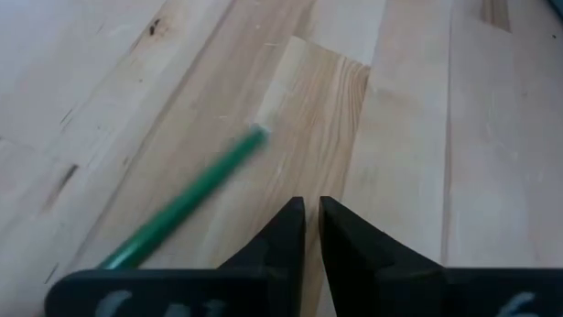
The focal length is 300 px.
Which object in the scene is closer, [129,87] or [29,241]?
[29,241]

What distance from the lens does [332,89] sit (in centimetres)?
12.4

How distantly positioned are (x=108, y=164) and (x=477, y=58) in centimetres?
17.4

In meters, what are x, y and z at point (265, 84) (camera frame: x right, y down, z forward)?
(-0.006, -0.030, 0.119)

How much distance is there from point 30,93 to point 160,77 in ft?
0.14

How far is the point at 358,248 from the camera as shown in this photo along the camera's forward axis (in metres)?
0.07

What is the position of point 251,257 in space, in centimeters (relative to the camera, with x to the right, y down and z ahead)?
(-0.6, 2.1, 6.3)

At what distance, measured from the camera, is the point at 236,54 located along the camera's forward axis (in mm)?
121

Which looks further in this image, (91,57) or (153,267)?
(91,57)

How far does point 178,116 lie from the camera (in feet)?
0.35

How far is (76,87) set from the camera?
103 mm

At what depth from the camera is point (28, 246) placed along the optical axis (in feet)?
0.27

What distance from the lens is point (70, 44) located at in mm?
109

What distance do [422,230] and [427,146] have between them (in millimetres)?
35

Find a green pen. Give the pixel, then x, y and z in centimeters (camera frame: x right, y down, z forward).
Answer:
[191,201], at (-2.9, 1.4, 9.6)

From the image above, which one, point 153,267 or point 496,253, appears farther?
point 496,253

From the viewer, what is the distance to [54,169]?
0.09 meters

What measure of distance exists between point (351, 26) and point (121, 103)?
10.6 cm
